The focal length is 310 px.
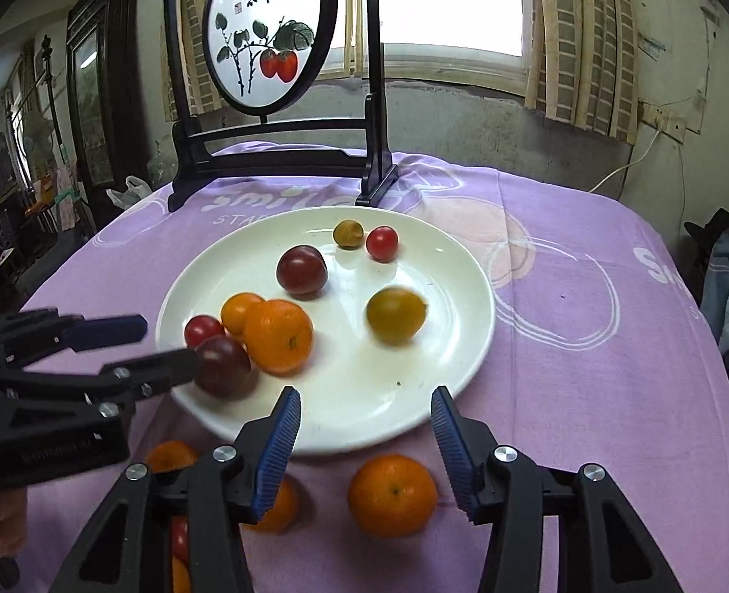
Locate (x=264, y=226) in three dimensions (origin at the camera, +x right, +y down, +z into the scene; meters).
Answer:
(-0.102, -0.073, 0.307)

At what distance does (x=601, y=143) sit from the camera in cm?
67.5

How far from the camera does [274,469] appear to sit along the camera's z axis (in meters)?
0.081

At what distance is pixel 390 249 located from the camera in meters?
0.282

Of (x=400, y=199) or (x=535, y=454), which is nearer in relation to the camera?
(x=535, y=454)

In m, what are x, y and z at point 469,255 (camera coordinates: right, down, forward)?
(0.087, -0.035, 0.250)

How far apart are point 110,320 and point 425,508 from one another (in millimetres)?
199

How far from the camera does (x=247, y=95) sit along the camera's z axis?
0.375m

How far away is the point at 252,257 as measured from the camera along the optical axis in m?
0.295

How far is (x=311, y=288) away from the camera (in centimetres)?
24.3

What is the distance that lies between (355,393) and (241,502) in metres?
0.132

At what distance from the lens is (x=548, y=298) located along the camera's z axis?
243 mm

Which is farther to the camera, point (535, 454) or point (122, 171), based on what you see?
point (122, 171)

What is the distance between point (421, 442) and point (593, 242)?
0.314 meters

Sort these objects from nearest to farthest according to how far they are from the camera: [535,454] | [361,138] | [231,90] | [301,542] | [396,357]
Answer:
[301,542] < [535,454] < [396,357] < [231,90] < [361,138]

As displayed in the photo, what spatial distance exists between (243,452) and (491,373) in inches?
6.73

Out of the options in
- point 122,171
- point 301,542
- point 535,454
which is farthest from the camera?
point 122,171

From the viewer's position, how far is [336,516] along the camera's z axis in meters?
0.137

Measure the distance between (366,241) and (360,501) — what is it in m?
0.224

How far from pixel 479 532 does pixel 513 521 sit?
108 mm

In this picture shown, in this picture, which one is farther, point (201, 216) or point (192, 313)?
point (201, 216)

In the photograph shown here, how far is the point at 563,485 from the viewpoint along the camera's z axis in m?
0.064

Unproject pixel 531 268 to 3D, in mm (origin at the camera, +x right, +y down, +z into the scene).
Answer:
(162, -29, 273)
